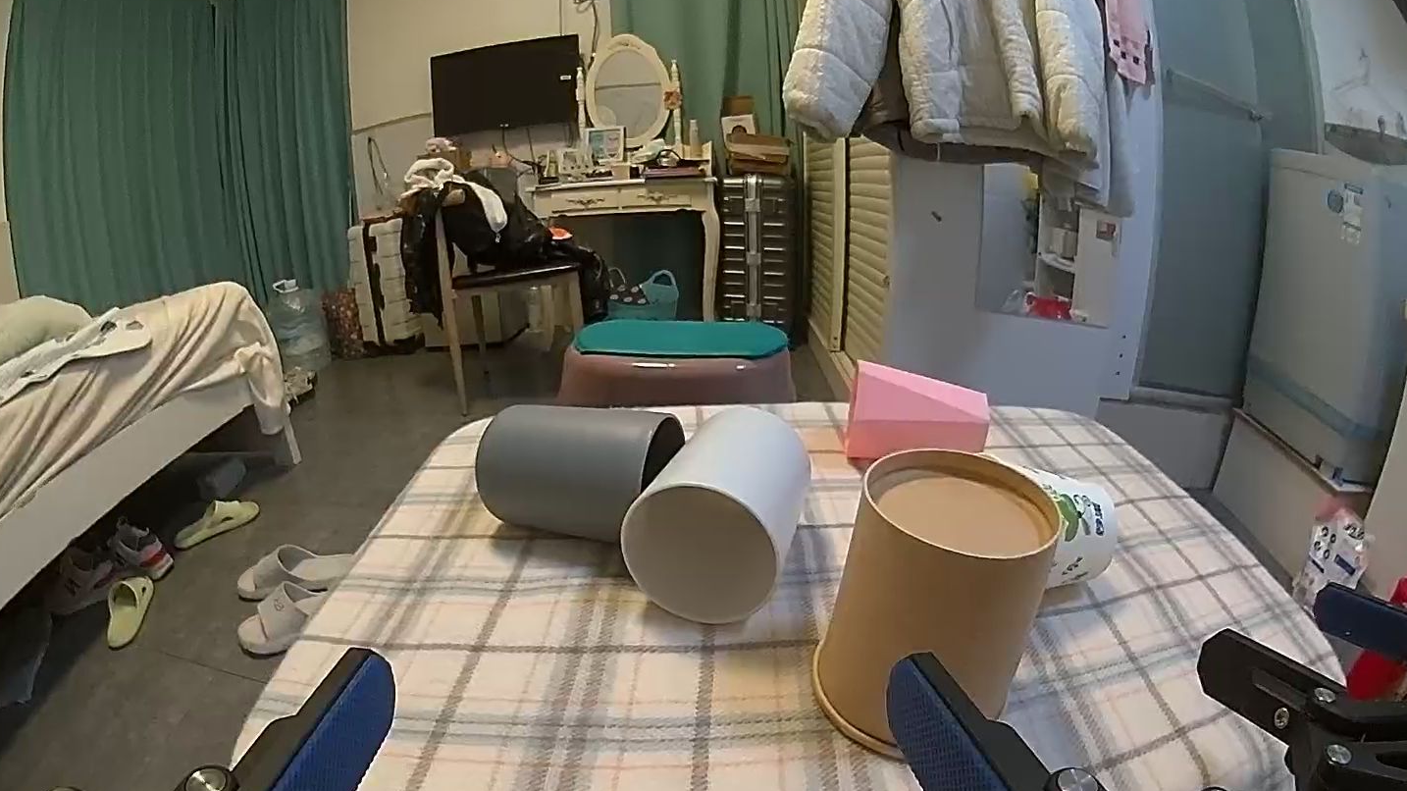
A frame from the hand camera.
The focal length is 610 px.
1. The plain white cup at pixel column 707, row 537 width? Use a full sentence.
A grasp on the plain white cup at pixel column 707, row 537 requires a jaw opening of about 6.3 centimeters.
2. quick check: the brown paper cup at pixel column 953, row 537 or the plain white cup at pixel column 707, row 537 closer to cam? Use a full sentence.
From the camera's viewpoint, the closer of the brown paper cup at pixel column 953, row 537 and the plain white cup at pixel column 707, row 537 is the brown paper cup.
